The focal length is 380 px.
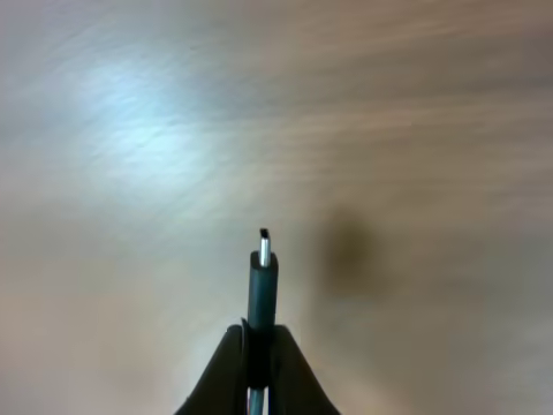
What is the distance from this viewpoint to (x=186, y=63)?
0.11 metres

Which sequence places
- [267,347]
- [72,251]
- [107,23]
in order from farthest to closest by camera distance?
[72,251], [107,23], [267,347]

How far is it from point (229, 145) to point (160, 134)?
24 millimetres

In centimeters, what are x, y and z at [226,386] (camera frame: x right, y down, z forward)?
(-0.8, 3.0, 6.3)

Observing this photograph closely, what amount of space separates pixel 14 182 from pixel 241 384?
128mm

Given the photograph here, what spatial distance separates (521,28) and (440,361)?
0.272ft

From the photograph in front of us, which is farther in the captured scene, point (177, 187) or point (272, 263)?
point (177, 187)

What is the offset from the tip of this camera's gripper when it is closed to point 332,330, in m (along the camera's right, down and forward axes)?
(0.021, 0.001, 0.015)

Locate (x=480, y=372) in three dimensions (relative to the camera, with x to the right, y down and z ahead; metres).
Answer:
(0.053, 0.043, 0.099)

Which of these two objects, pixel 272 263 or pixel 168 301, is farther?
pixel 168 301

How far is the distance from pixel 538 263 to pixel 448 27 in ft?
0.19

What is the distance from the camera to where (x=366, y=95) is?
9.4 cm

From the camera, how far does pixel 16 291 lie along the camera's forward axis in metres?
0.15

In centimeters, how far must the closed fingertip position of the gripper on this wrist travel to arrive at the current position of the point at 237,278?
2.6

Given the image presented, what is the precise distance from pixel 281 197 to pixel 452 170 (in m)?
0.04

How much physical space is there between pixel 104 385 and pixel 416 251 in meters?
0.13

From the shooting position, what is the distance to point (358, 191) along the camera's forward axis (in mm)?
100

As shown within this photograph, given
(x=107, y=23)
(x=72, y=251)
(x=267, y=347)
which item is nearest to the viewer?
(x=267, y=347)

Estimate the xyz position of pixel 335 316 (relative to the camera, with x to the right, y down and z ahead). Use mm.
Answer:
(17, 31, 109)

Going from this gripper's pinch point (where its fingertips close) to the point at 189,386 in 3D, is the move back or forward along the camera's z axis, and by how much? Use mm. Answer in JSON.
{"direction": "forward", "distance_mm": 37}

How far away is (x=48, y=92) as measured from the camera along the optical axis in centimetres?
12.6

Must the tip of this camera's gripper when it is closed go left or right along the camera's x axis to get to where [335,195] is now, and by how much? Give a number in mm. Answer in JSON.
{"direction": "right", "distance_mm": 20}

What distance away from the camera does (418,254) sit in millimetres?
98

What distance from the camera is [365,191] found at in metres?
0.10

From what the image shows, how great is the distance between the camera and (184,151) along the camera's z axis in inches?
4.46

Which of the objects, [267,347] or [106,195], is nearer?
[267,347]

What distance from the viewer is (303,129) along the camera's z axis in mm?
101
